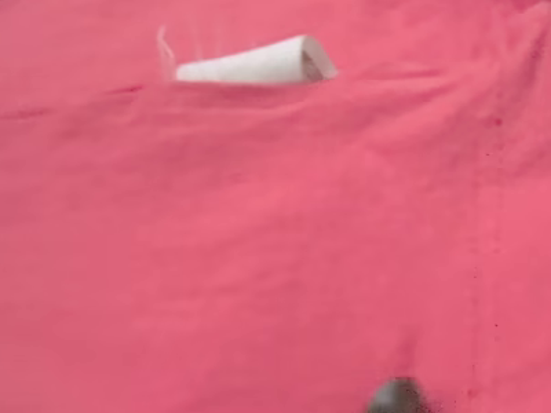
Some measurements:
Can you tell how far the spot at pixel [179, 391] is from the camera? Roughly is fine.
Roughly 11cm from the viewpoint.

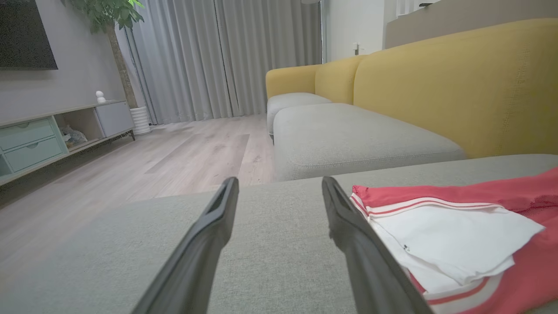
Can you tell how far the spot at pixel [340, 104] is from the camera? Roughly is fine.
Roughly 136cm from the viewpoint.

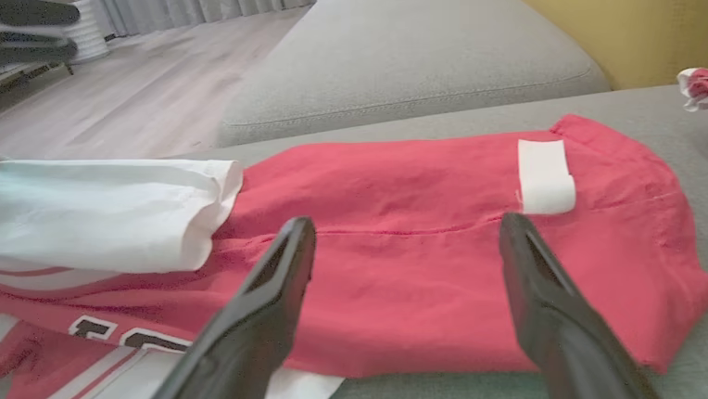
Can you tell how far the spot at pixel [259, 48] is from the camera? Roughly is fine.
Roughly 253cm from the viewpoint.

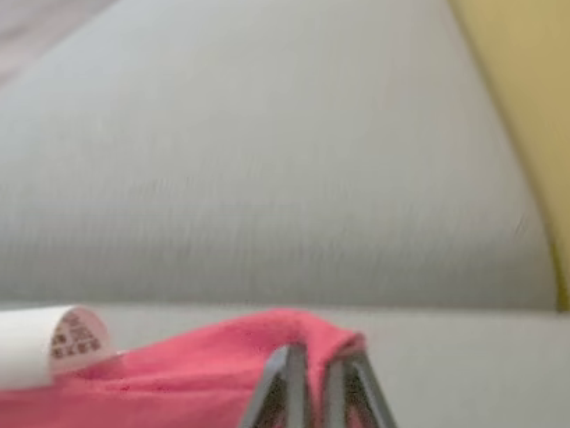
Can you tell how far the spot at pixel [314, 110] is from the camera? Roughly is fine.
Roughly 62cm from the viewpoint.

